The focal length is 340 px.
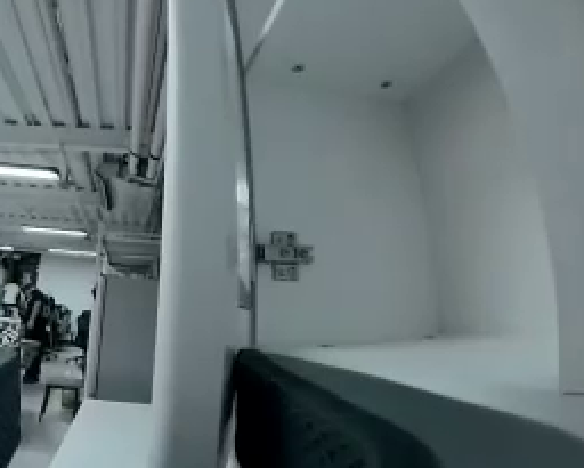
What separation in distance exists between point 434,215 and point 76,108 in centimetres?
292.2

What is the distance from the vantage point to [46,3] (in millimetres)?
1317

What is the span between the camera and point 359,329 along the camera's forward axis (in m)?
0.399

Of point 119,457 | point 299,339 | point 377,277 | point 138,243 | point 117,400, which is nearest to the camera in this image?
point 299,339

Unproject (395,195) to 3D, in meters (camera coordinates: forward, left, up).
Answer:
(0.452, -0.126, 0.044)

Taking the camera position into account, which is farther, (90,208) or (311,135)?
(90,208)

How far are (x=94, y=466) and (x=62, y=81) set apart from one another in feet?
7.977

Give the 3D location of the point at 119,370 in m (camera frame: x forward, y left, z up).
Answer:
(2.061, 1.052, -0.952)

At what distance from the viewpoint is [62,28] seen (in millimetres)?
1541

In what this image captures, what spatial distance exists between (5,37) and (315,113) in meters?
2.277

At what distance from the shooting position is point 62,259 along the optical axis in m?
3.827

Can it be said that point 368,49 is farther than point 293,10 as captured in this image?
Yes

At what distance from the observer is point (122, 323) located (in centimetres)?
214.7

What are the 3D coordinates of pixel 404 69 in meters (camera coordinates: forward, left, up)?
(0.419, -0.145, 0.186)

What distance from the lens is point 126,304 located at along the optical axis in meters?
2.193

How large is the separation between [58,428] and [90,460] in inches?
94.07

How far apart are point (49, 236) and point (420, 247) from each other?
14.853ft

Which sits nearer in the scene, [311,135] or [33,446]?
[311,135]

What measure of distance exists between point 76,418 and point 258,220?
1.620 meters

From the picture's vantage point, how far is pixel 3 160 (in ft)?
8.639

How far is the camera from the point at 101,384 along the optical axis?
1978mm

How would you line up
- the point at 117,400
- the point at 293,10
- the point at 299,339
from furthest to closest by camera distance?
the point at 117,400
the point at 299,339
the point at 293,10

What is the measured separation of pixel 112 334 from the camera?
2094mm
